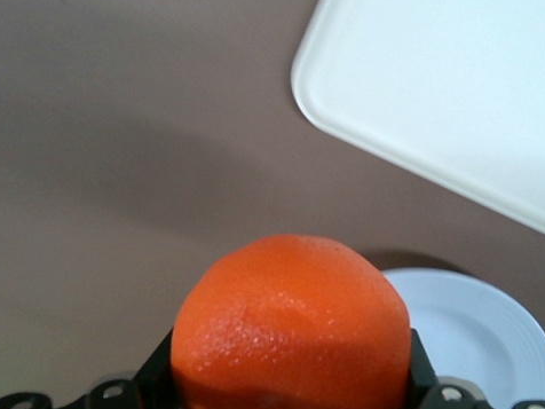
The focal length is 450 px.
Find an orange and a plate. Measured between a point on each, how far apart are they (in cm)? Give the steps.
Orange: at (292, 331), depth ~ 11.6 cm
Plate: at (481, 337), depth ~ 33.6 cm
Difference in the image plane ~ 14.8 cm
Depth difference = 33.6 - 11.6 = 22.0 cm
Distance = sqrt(difference in the image plane**2 + depth difference**2) = sqrt(14.8**2 + 22.0**2) = 26.5 cm
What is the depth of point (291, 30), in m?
0.295
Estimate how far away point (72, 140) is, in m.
0.325
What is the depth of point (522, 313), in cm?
31.7
